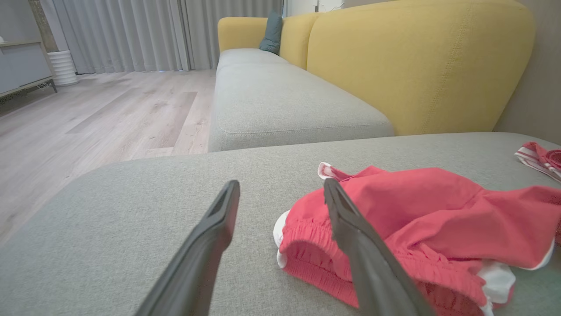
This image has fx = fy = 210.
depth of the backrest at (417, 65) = 60.7 cm
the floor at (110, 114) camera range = 160.8 cm
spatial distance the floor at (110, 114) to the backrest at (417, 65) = 198.3 cm
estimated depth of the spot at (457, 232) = 17.7 cm
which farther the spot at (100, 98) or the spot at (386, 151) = The spot at (100, 98)
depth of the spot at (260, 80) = 92.4 cm
